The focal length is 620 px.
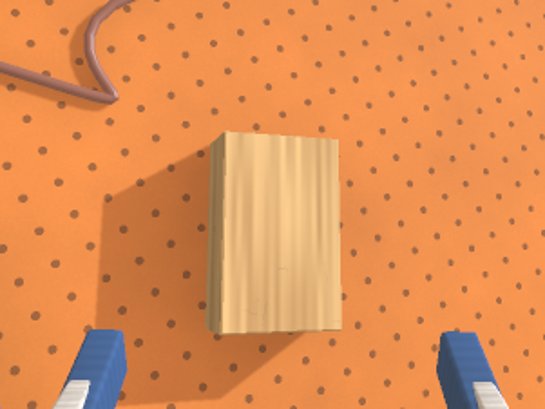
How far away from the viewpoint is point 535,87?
0.843 feet

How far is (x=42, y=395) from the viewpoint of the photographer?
191mm

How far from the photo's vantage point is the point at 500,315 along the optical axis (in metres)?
0.24

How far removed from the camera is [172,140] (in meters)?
0.21

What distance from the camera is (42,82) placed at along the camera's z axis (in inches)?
7.65

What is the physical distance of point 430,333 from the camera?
0.23m

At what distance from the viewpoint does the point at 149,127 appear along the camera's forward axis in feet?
0.68

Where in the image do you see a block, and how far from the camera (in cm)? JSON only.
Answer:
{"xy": [274, 236], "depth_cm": 19.2}

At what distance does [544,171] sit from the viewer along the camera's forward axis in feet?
0.83
